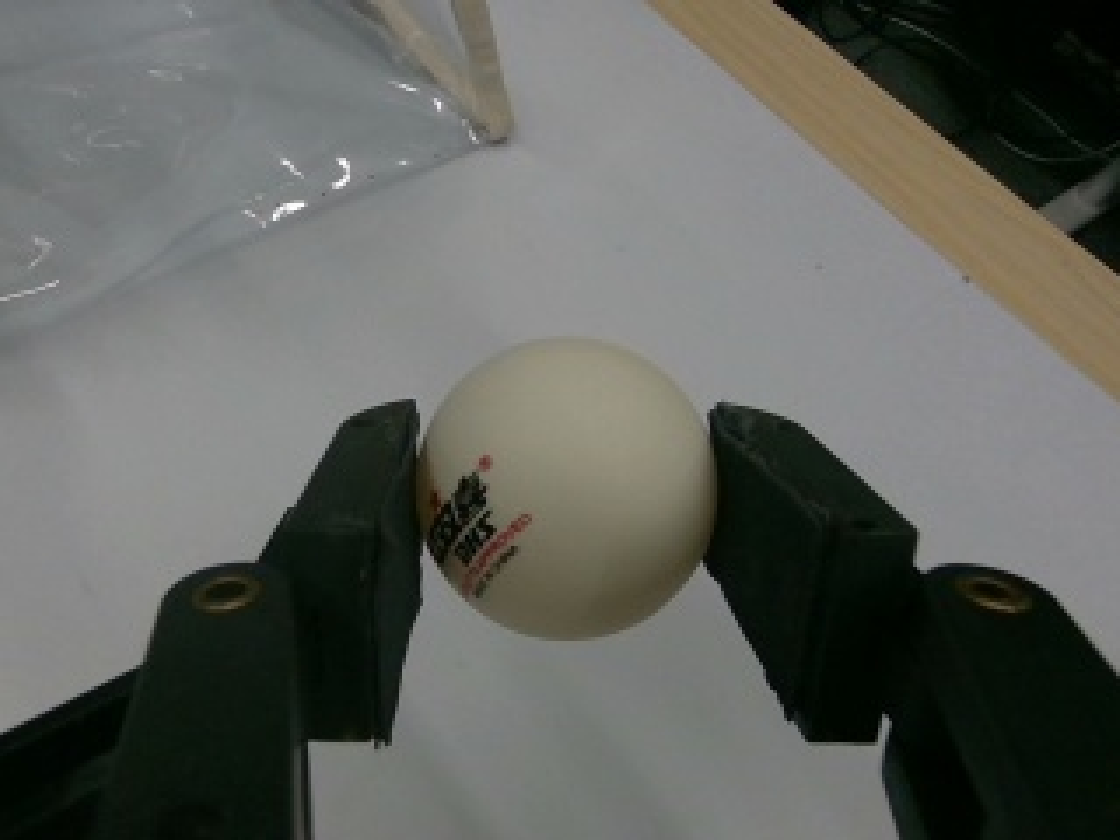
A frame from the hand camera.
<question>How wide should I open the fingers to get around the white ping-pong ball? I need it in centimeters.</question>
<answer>3.4 centimeters</answer>
